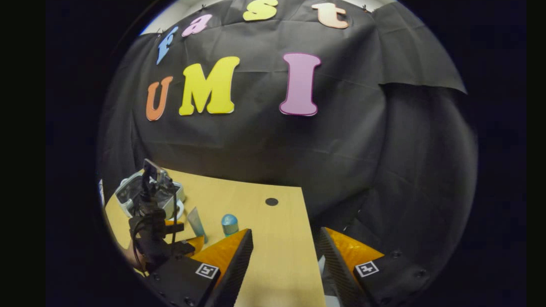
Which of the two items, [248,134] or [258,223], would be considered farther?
[248,134]

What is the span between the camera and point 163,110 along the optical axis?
76.1 centimetres

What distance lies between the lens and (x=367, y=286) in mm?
42

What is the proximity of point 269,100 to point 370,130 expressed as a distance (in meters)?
0.497

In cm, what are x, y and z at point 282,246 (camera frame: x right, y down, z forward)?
(2.7, 33.0, 44.5)

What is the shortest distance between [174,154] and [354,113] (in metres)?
0.973

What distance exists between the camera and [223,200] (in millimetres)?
672

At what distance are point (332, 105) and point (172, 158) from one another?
2.974 feet

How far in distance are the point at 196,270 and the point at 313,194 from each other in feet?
2.717

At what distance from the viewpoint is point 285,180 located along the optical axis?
32.01 inches

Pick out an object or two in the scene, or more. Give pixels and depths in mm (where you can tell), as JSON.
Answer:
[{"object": "suitcase", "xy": [133, 193]}, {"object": "tube", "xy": [197, 223], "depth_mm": 402}, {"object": "bottle", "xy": [229, 224], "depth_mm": 352}]

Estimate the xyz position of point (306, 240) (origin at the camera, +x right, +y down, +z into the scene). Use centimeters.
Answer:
(10.9, 32.6, 46.9)

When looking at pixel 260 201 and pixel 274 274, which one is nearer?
pixel 274 274

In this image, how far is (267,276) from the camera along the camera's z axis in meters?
0.321

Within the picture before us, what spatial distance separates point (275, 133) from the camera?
74.1cm

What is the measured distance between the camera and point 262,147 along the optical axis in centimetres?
76.8

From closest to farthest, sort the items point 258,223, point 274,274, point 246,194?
point 274,274 → point 258,223 → point 246,194

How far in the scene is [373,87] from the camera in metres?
0.629
